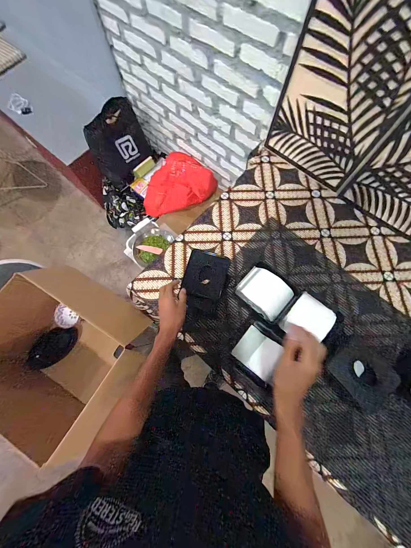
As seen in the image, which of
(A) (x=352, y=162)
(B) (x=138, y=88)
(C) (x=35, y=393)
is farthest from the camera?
(B) (x=138, y=88)

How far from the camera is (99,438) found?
0.372 m

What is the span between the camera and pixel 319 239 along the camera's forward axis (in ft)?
2.176

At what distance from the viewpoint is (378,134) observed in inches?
21.00

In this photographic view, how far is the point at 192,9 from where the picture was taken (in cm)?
69.2

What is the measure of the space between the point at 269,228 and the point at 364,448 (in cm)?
60.1

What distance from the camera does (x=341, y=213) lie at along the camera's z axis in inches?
28.43

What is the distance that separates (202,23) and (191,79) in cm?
21.0

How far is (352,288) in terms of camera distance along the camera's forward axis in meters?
0.614

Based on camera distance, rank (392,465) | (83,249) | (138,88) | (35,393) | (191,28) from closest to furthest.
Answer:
(392,465) → (191,28) → (35,393) → (138,88) → (83,249)

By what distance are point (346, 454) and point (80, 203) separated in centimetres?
210.4

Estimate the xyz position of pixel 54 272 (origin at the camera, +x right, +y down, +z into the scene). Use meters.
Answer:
(-0.644, -0.008, 0.907)

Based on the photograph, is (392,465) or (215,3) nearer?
(392,465)

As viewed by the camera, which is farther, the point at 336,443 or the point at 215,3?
the point at 215,3

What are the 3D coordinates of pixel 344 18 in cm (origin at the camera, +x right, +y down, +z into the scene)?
(29.2, -53.5, 44.5)

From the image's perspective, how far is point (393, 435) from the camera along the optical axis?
0.502 m

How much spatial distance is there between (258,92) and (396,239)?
0.667 meters

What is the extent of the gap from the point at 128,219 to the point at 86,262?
1.911 ft

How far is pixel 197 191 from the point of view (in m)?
1.172

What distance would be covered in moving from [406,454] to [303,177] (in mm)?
805

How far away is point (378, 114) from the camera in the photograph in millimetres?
505

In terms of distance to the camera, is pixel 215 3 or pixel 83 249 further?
pixel 83 249

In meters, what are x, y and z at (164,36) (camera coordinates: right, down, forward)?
(-0.161, -0.945, 0.843)
